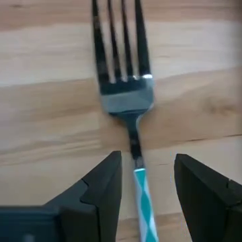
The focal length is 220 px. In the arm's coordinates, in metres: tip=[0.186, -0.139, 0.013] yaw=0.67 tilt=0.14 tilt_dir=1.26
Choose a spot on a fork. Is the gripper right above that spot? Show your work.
Fork: at (125, 88)
Going straight down, the gripper lands at: (143, 149)
Gap right in the picture ≈ -0.009 m
Gap up in the picture ≈ 0.034 m
Picture right, in the arm's axes = (cos(yaw), sin(yaw)) = (cos(0.67), sin(0.67)) = (0.784, 0.621)
Picture up, in the arm's axes = (-sin(yaw), cos(yaw)) = (-0.621, 0.784)
Move = gap right × picture right + gap up × picture up = -0.009 × (0.784, 0.621) + 0.034 × (-0.621, 0.784) = (-0.028, 0.021) m
New position = tip + move = (0.186, -0.139) + (-0.028, 0.021) = (0.158, -0.118) m
Distance to move = √((-0.028)² + 0.021²) = 0.035 m
Lined up (within 0.02 m)? 0.035 ≥ 0.02, so no
